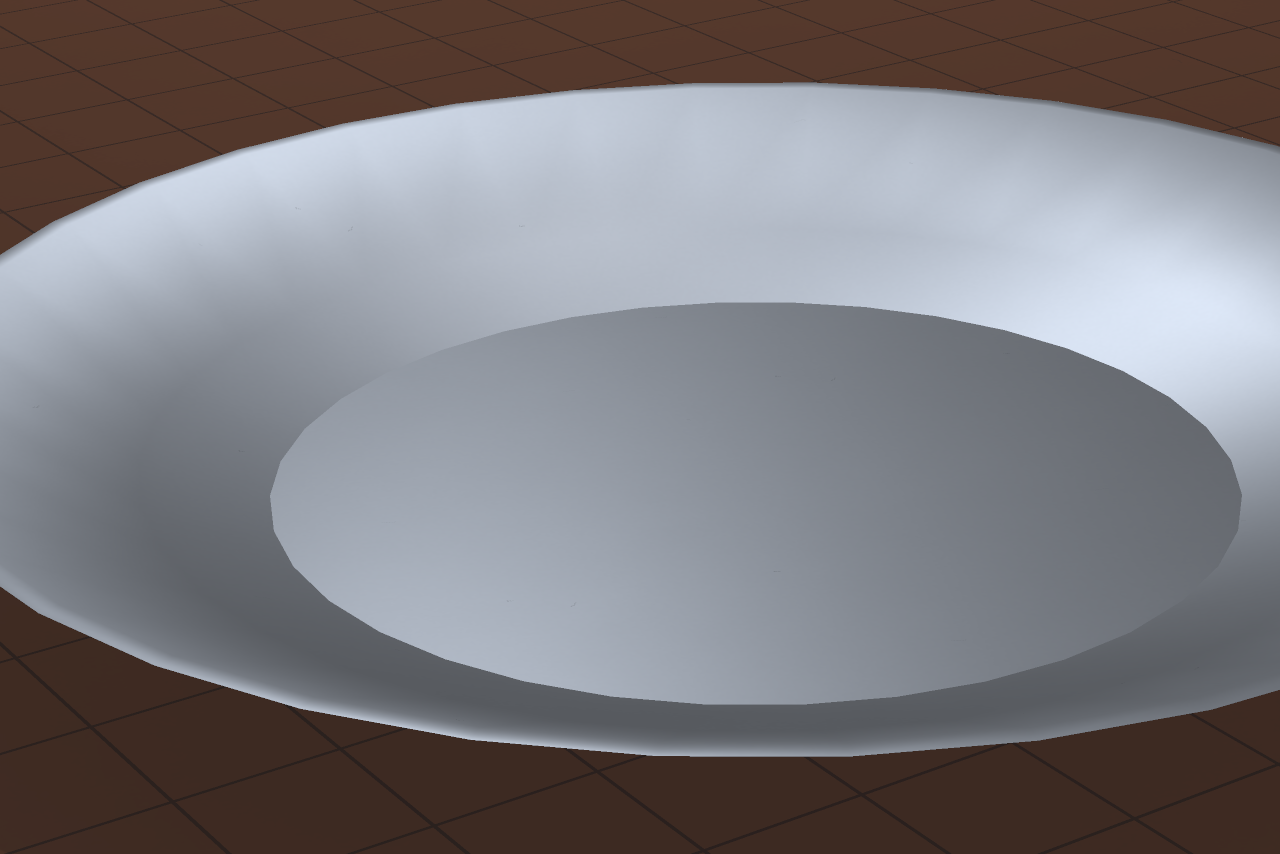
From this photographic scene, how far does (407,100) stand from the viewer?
65.5 centimetres

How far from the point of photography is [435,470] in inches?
19.13

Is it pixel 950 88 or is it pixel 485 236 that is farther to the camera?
pixel 950 88

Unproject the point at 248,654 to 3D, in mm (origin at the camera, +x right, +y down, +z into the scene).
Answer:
(-46, 27, 406)

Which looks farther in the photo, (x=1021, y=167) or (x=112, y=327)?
(x=1021, y=167)

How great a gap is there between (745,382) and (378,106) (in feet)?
0.532

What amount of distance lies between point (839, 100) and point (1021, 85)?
92 millimetres

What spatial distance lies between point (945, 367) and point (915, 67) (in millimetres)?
163

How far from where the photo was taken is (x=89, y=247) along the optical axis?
51.9cm

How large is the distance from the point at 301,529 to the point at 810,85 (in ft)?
0.501

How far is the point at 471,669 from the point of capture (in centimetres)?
42.9

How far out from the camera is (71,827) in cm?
40.3

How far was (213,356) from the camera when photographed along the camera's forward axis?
510 mm

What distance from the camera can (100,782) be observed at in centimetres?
41.3

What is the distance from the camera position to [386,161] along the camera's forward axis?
55.9 centimetres

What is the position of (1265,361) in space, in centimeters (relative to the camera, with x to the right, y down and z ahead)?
(9.2, -1.0, 50.6)

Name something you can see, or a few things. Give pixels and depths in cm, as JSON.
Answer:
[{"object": "plate", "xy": [670, 419], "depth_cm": 50.1}]

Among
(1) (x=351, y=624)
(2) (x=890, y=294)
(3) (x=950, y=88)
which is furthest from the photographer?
(3) (x=950, y=88)
